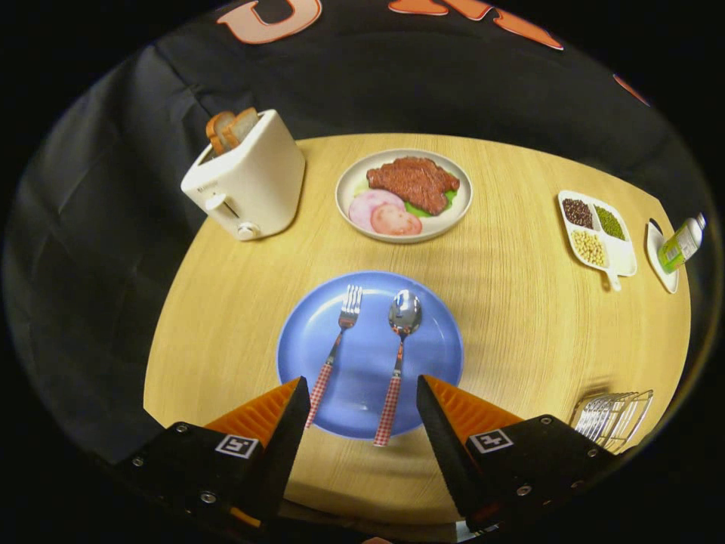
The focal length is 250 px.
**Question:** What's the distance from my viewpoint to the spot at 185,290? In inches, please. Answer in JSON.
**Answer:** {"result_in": 14.6}

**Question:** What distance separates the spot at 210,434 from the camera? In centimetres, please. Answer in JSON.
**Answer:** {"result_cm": 6.2}

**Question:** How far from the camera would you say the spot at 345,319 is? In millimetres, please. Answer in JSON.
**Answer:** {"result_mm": 281}

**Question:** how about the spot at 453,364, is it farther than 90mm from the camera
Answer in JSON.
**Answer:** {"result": true}

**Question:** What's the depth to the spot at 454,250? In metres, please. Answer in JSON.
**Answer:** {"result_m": 0.305}

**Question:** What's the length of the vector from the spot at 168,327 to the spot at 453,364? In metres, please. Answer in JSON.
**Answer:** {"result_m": 0.472}

